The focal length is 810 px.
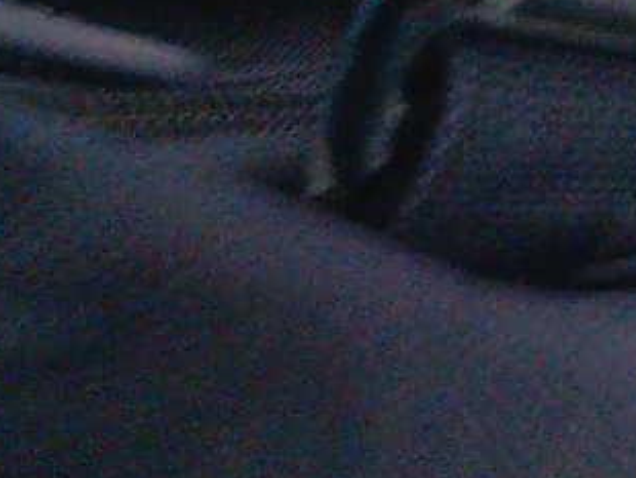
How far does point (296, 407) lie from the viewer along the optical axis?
0.221 feet

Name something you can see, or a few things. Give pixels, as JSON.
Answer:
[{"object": "student bag", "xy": [185, 306]}, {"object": "black strap buckle", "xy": [595, 19]}]

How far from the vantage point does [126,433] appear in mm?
69

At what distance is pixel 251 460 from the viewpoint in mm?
67

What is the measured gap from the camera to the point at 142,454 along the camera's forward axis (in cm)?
6.8

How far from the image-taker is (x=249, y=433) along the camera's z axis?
0.067m

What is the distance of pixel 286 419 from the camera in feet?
0.221

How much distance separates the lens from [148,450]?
6.8 centimetres
